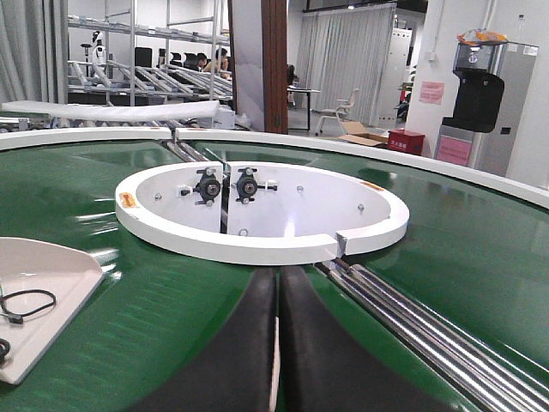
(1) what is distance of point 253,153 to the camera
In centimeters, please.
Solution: 155.7
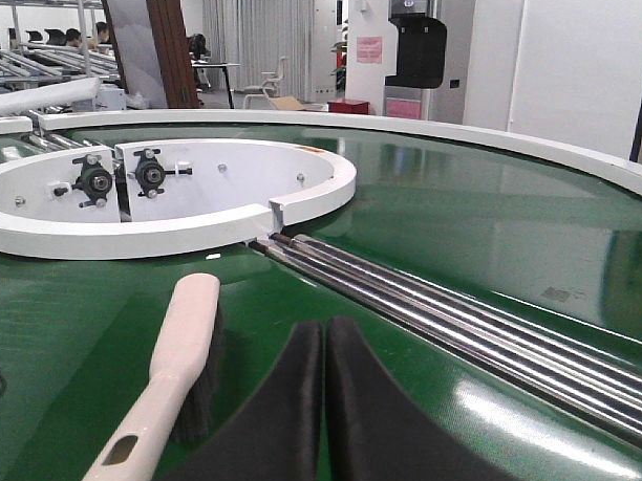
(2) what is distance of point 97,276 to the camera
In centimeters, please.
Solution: 57.9
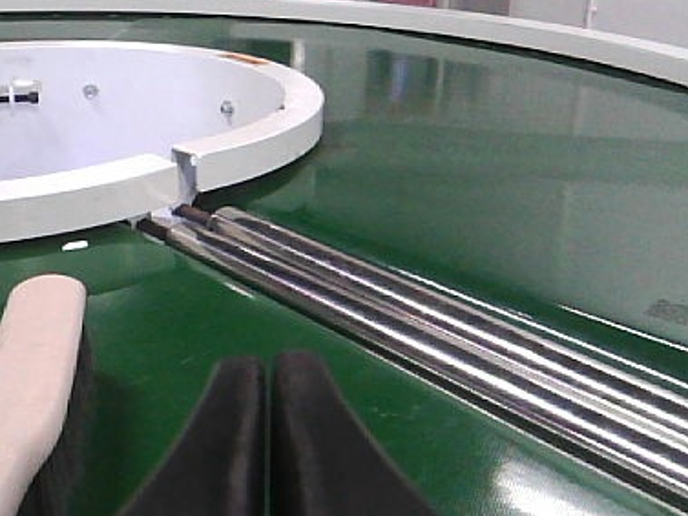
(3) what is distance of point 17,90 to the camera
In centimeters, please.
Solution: 108.8
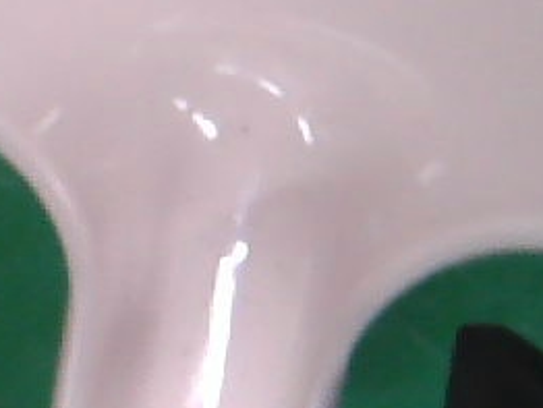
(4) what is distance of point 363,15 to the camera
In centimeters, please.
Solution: 13.3
